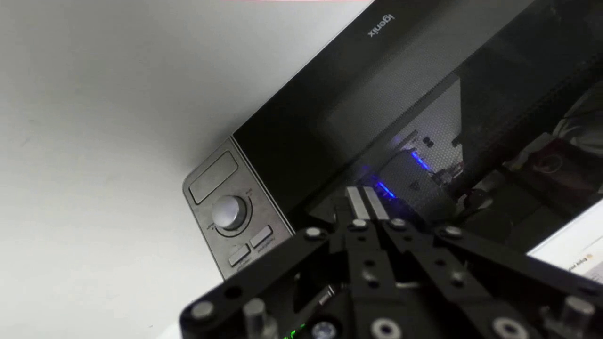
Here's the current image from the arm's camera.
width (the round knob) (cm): 3.2
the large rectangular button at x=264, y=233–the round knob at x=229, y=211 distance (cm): 4.0
